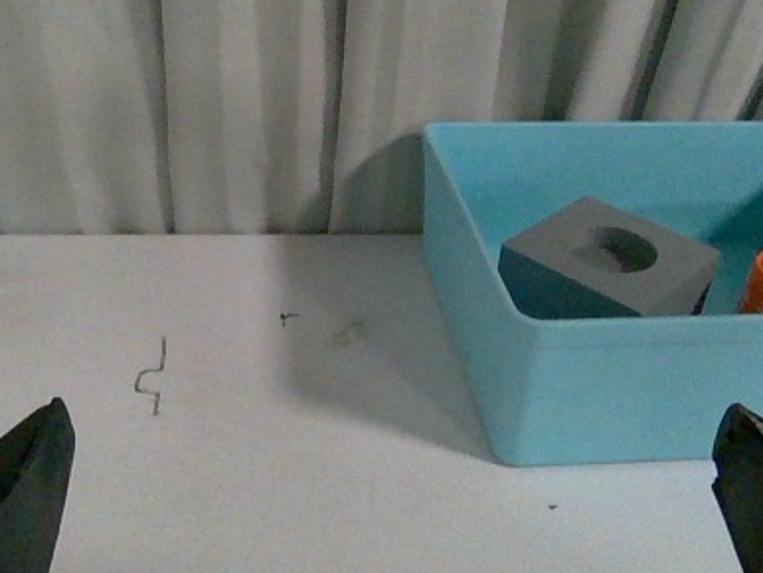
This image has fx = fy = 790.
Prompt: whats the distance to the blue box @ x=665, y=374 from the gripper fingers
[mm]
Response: Around 328 millimeters to the blue box @ x=665, y=374.

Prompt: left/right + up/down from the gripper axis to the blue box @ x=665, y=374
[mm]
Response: The gripper should go 166 millimeters to the right and 175 millimeters down.

